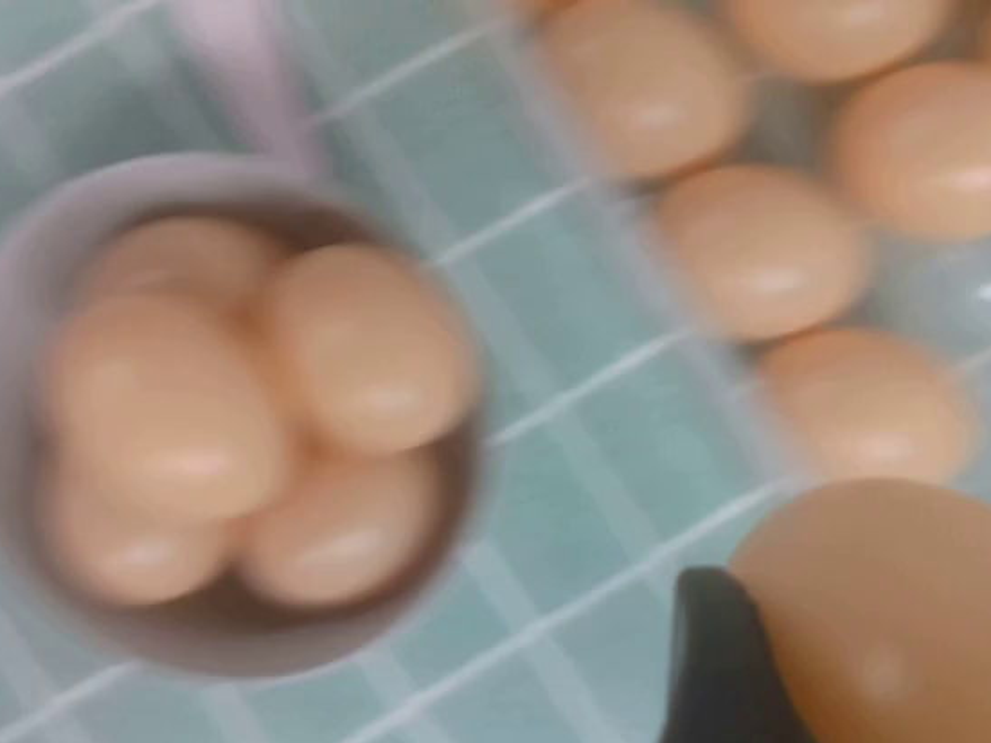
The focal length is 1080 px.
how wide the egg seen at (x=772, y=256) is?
38 mm
